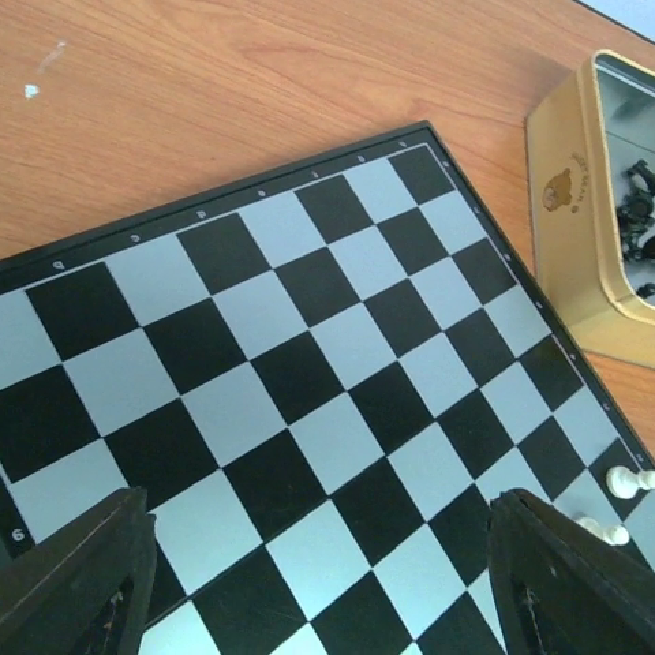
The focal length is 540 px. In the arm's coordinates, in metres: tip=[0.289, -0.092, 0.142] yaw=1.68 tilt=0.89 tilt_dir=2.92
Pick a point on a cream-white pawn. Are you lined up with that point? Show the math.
Cream-white pawn: at (621, 535)
Spot straight below the gripper: (206, 537)
Offset right in the picture ≈ 0.176 m
Offset up in the picture ≈ 0.002 m
Picture right, in the arm's axes = (cos(yaw), sin(yaw)) = (cos(1.68), sin(1.68)) = (-0.109, 0.994)
Picture up, in the arm's axes = (-sin(yaw), cos(yaw)) = (-0.994, -0.109)
Move = offset right * picture right + offset up * picture up = 0.176 * (-0.109, 0.994) + 0.002 * (-0.994, -0.109) = (-0.021, 0.175) m
Goal = tip + move = (0.289, -0.092) + (-0.021, 0.175) = (0.268, 0.083) m
Length of the move = sqrt((-0.021)^2 + 0.175^2) = 0.176 m
Lined up (within 0.02 m)? 0.176 >= 0.02, so no
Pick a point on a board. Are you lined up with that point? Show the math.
Board: at (314, 351)
Spot straight below the gripper: (206, 537)
Offset right in the picture ≈ 0.041 m
Offset up in the picture ≈ 0.077 m
Picture right, in the arm's axes = (cos(yaw), sin(yaw)) = (cos(1.68), sin(1.68)) = (-0.109, 0.994)
Picture up, in the arm's axes = (-sin(yaw), cos(yaw)) = (-0.994, -0.109)
Move = offset right * picture right + offset up * picture up = 0.041 * (-0.109, 0.994) + 0.077 * (-0.994, -0.109) = (-0.081, 0.032) m
Goal = tip + move = (0.289, -0.092) + (-0.081, 0.032) = (0.208, -0.060) m
Length of the move = sqrt((-0.081)^2 + 0.032^2) = 0.087 m
Lined up (within 0.02 m)? 0.087 >= 0.02, so no
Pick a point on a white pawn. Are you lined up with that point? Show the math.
White pawn: at (624, 483)
Spot straight below the gripper: (206, 537)
Offset right in the picture ≈ 0.203 m
Offset up in the picture ≈ 0.027 m
Picture right, in the arm's axes = (cos(yaw), sin(yaw)) = (cos(1.68), sin(1.68)) = (-0.109, 0.994)
Picture up, in the arm's axes = (-sin(yaw), cos(yaw)) = (-0.994, -0.109)
Move = offset right * picture right + offset up * picture up = 0.203 * (-0.109, 0.994) + 0.027 * (-0.994, -0.109) = (-0.049, 0.199) m
Goal = tip + move = (0.289, -0.092) + (-0.049, 0.199) = (0.240, 0.107) m
Length of the move = sqrt((-0.049)^2 + 0.199^2) = 0.205 m
Lined up (within 0.02 m)? 0.205 >= 0.02, so no
